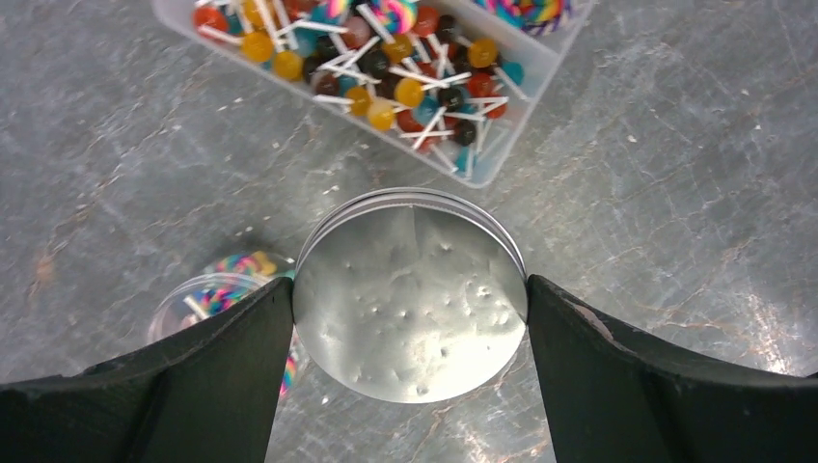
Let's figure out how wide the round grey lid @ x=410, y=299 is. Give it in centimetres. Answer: around 7.7 cm
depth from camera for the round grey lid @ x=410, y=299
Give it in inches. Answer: around 5.4 in
